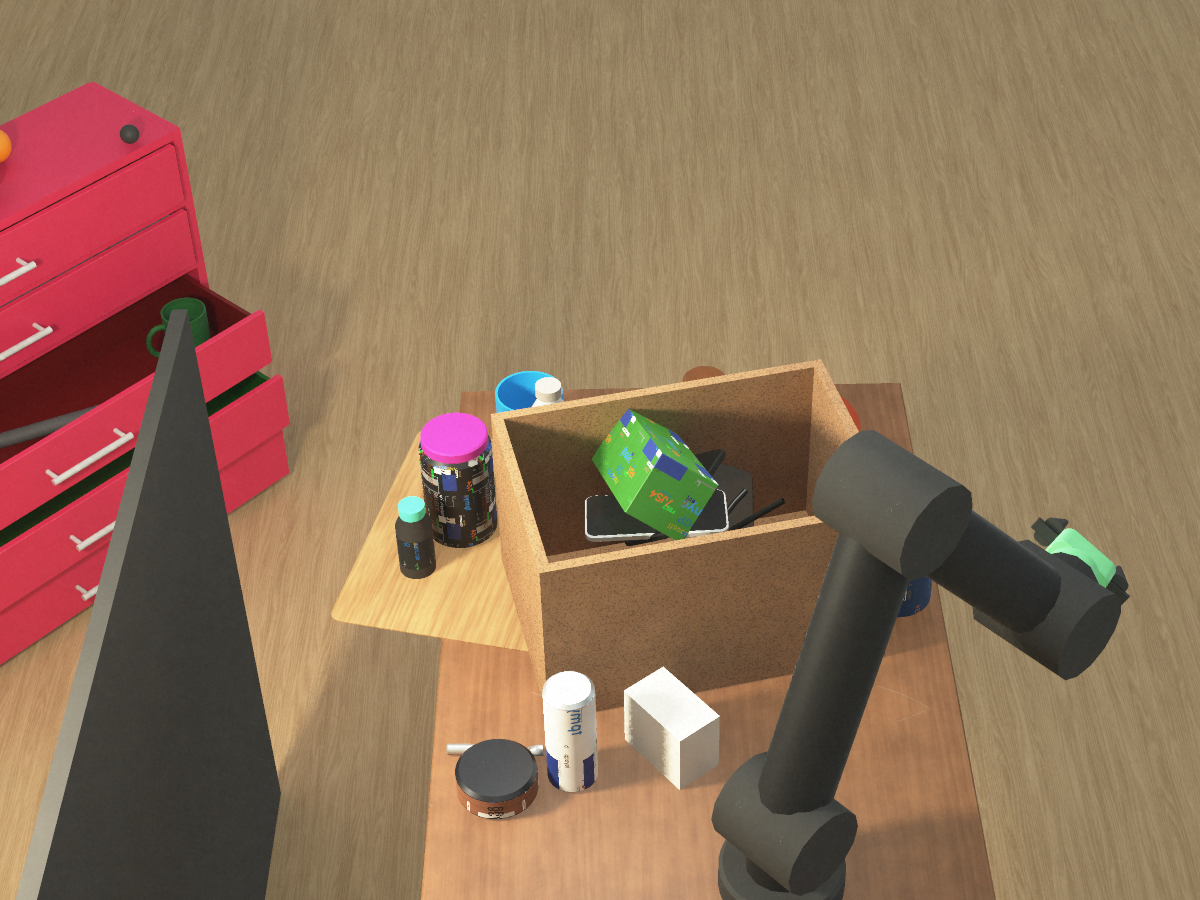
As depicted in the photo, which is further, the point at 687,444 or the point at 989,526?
the point at 687,444

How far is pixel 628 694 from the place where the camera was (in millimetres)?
2104

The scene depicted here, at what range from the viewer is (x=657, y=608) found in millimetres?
2107

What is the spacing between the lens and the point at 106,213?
131.16 inches

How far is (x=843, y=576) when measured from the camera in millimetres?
1794

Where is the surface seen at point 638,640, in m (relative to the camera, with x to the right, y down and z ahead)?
(0.040, 0.200, 2.131)

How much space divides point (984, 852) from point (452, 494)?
71.9 centimetres

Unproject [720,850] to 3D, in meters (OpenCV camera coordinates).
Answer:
(0.119, 0.396, 2.004)

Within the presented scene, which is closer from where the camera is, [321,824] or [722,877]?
[722,877]

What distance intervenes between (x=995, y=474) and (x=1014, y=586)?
1854 mm

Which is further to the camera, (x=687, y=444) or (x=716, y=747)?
(x=687, y=444)

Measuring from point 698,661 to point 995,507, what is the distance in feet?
5.116

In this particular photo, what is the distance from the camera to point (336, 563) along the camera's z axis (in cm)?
353.8

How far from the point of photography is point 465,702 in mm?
2203

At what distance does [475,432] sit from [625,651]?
0.340m

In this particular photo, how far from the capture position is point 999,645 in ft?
10.995

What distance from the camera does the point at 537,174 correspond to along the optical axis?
4.470 meters
